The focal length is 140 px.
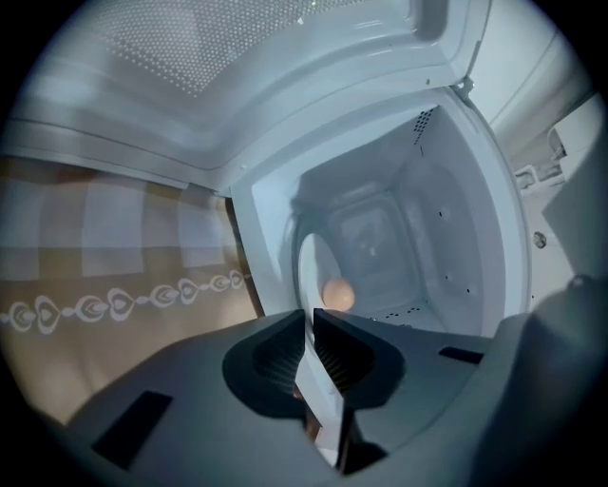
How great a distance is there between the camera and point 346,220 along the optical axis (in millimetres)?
300

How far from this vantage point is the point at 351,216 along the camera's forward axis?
29.8 cm

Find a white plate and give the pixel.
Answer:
(313, 271)

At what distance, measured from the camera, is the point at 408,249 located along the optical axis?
272mm

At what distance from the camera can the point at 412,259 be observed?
0.270 m

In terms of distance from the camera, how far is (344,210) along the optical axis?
29.5 cm

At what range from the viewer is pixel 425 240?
0.755 ft
